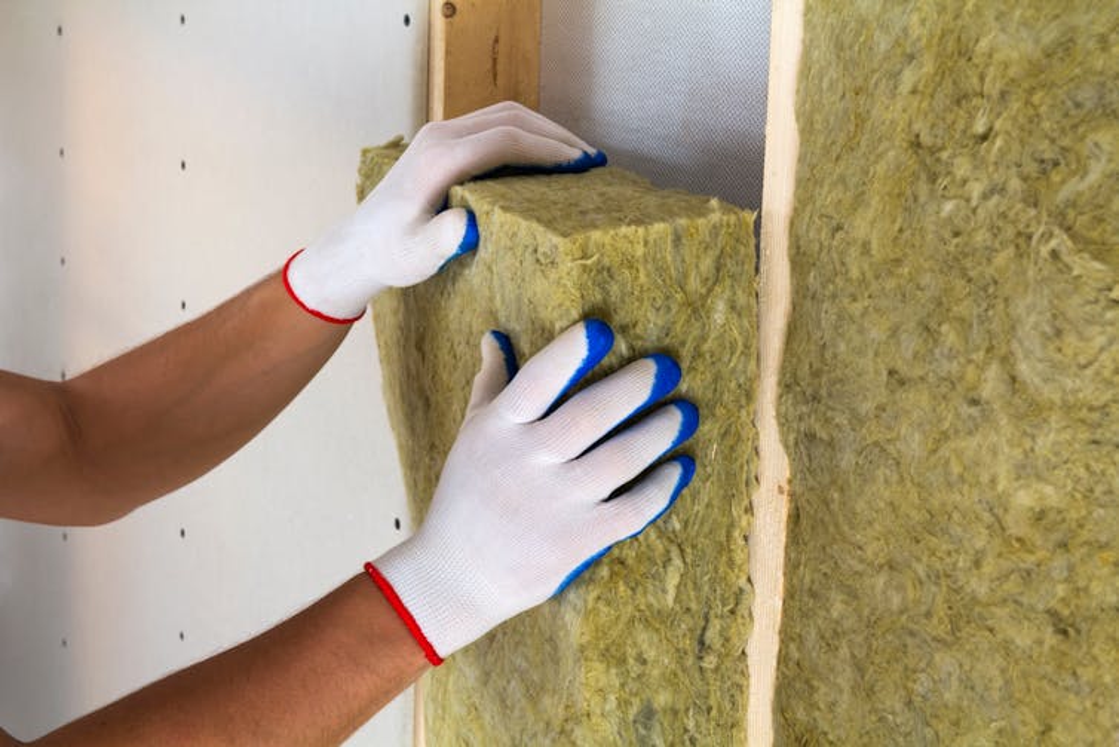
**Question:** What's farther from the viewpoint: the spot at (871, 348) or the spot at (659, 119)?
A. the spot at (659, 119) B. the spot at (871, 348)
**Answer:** A

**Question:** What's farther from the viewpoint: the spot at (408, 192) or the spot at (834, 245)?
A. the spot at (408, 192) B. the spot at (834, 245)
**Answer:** A

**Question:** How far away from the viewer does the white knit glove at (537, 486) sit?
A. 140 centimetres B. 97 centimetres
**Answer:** B

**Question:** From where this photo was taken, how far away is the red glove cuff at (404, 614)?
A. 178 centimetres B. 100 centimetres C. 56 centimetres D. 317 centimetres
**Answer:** B

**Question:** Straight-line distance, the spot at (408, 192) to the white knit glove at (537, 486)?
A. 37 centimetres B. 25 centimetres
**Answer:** B

